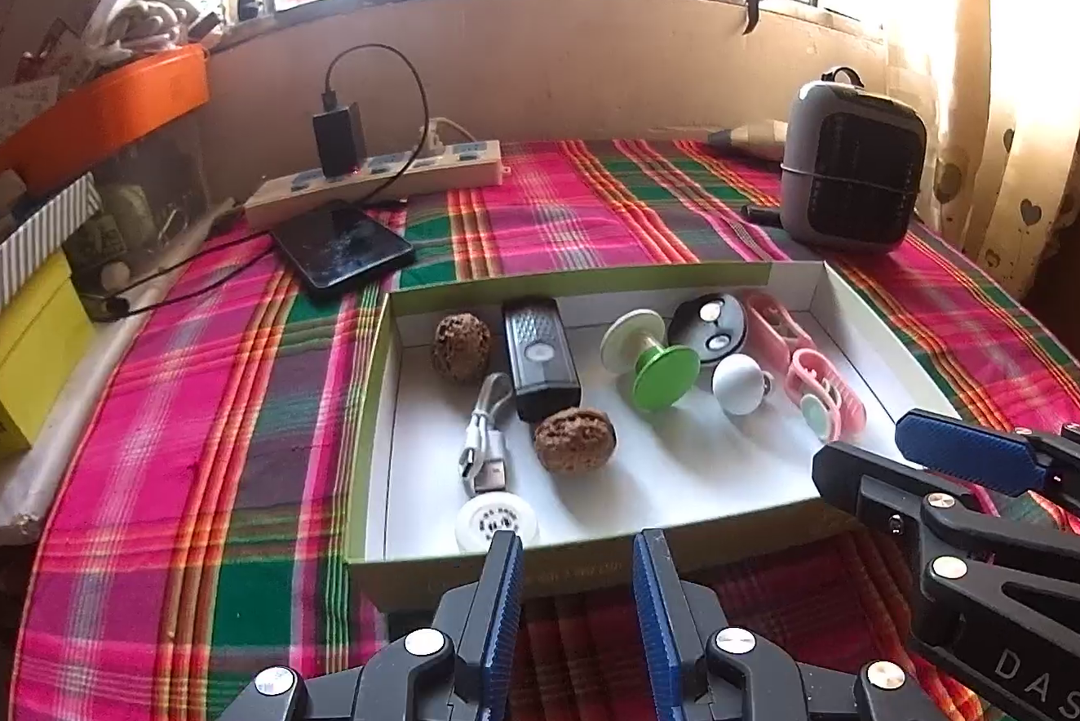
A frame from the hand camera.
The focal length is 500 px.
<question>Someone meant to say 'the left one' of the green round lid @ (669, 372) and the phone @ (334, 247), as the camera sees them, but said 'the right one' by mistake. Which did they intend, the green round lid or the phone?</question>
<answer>the phone</answer>
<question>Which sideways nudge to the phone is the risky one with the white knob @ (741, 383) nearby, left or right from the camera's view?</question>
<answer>right</answer>
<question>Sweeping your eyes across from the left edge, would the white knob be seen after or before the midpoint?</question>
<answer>after</answer>
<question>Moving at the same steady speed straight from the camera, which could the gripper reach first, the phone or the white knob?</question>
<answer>the white knob</answer>
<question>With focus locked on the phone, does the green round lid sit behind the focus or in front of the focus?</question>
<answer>in front of the focus</answer>
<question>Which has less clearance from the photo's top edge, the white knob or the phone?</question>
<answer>the phone</answer>
